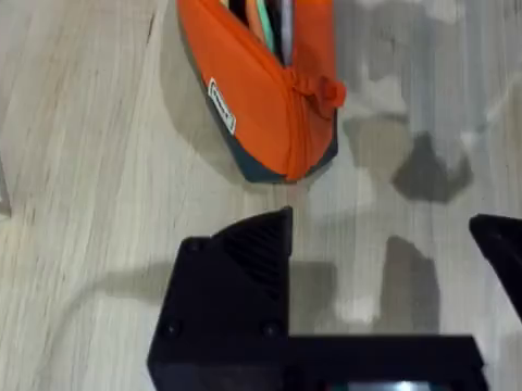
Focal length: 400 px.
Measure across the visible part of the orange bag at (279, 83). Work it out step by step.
True span: about 9.3 cm
Edges: (208, 94), (334, 75)
Span in the image = sqrt((334 - 208)^2 + (94 - 75)^2) = 127 px
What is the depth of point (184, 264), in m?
0.155
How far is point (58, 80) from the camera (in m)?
0.313
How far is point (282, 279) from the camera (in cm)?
15.0
